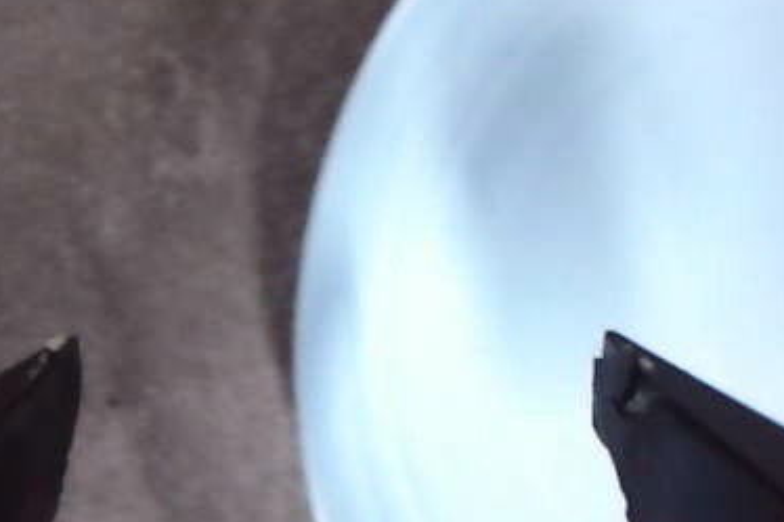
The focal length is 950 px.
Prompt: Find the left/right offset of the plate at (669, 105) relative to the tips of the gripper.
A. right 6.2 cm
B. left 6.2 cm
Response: A

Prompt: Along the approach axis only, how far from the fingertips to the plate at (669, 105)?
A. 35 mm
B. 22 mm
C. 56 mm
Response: C

